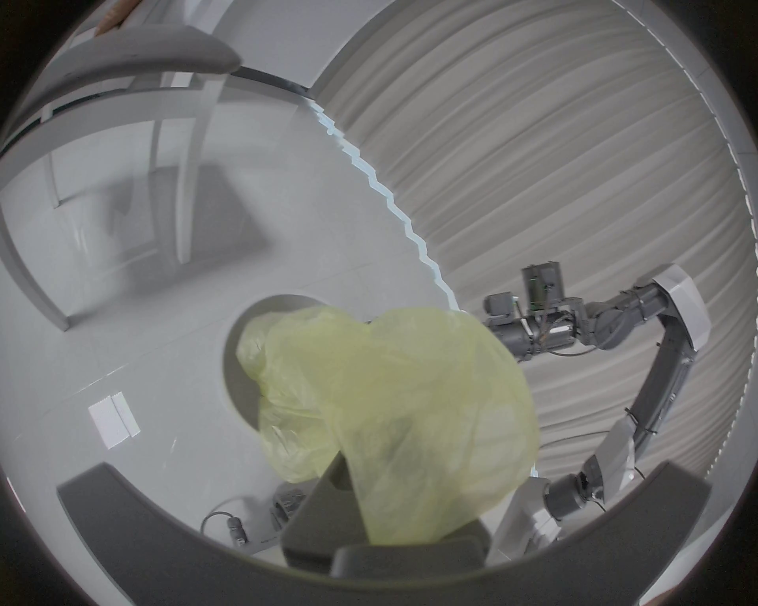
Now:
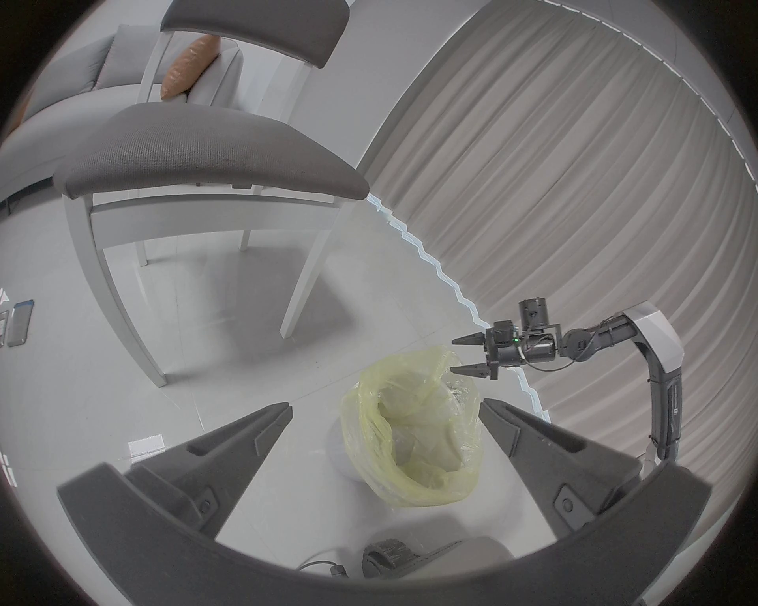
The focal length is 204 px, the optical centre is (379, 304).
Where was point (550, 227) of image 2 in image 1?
[516, 169]
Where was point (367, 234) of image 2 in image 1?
[308, 154]
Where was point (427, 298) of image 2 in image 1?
[369, 227]
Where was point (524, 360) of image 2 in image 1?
moved
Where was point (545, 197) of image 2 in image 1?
[515, 137]
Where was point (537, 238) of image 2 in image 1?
[500, 178]
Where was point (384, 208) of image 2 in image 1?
[337, 130]
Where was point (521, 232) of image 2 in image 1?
[483, 168]
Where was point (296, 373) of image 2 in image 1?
[194, 302]
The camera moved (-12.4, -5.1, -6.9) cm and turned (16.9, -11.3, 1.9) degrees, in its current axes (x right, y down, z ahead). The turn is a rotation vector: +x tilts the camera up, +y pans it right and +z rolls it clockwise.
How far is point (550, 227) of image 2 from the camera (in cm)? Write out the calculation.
Same point in image 1: (516, 169)
Lens distortion: too large to triangulate
Estimated depth: about 97.5 cm
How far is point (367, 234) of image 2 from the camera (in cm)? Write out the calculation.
Same point in image 1: (308, 154)
Lens distortion: too large to triangulate
Estimated depth: about 123.8 cm
